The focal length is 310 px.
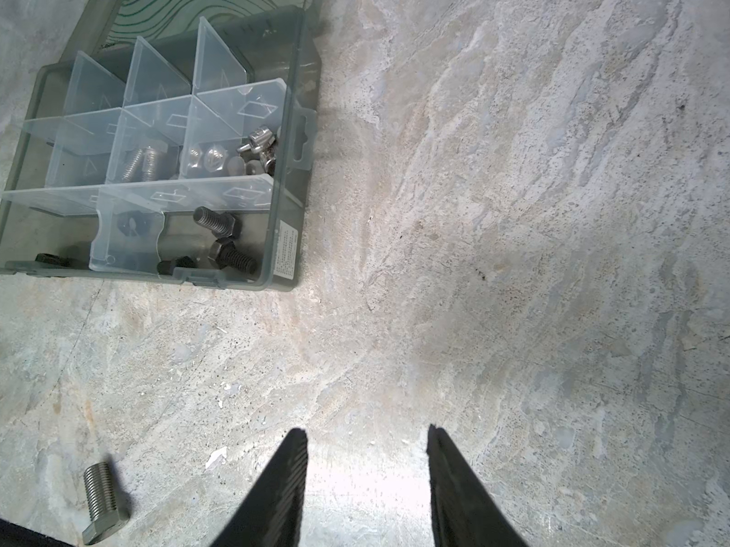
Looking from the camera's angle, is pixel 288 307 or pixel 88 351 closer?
pixel 288 307

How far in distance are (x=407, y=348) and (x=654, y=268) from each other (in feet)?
0.487

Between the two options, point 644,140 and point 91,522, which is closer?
point 644,140

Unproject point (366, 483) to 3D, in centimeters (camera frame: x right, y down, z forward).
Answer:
(0.1, 12.7, 20.1)

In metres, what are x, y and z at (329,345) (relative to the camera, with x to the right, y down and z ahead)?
(-0.025, 0.049, 0.223)

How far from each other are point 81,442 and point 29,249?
183 millimetres

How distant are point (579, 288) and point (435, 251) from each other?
8.7cm

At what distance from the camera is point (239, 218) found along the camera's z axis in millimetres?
262

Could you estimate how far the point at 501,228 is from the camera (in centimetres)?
20.4

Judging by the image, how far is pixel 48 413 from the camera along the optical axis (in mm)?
290

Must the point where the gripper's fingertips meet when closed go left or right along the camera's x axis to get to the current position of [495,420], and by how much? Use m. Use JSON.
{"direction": "right", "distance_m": 0.080}

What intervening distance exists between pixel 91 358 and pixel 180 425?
122 millimetres

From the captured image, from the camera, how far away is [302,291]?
237 millimetres

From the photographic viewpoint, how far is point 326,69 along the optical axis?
26.6 centimetres

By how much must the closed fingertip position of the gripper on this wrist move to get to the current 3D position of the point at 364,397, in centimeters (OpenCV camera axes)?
(0.2, 3.0, 11.5)

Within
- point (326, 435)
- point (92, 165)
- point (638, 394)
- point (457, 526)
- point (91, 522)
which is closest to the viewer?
point (457, 526)

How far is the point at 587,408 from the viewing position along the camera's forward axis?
0.174 m

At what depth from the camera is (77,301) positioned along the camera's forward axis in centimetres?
30.6

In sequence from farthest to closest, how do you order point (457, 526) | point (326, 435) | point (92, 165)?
point (92, 165)
point (326, 435)
point (457, 526)

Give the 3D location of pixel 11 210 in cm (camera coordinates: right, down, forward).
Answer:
(-33.5, -5.6, 29.0)

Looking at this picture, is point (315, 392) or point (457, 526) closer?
point (457, 526)

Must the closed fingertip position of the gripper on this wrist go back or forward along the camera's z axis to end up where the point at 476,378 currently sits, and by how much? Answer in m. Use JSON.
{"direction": "forward", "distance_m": 0.098}

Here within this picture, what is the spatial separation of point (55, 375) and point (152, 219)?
178 mm

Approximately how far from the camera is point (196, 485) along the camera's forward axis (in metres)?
0.234

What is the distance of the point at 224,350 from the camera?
0.814 ft

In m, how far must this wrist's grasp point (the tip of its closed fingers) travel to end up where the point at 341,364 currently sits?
0.125

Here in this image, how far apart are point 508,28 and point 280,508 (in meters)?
0.295
